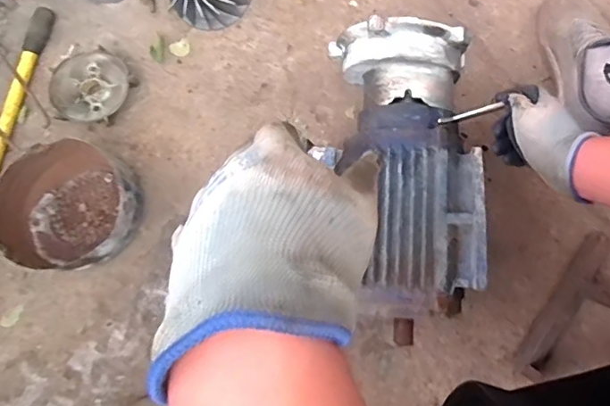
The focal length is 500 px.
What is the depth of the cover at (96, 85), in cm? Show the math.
Edge pixels: (48, 83), (132, 83)
Real size ≈ 13.9 cm
Apparent size = 132 − 48 = 84 px
Distance from the camera = focal length × real size / apparent size = 500 × 13.9 / 84 = 82.7 cm
